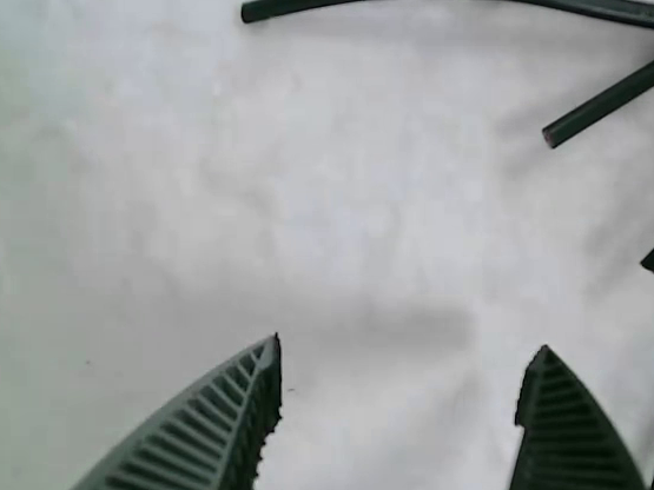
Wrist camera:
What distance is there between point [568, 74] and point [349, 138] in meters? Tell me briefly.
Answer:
About 0.050 metres.
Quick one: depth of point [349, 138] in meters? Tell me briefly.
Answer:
About 0.127 metres from the camera.
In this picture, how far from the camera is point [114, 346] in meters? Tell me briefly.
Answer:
Somewhere near 0.139 metres.
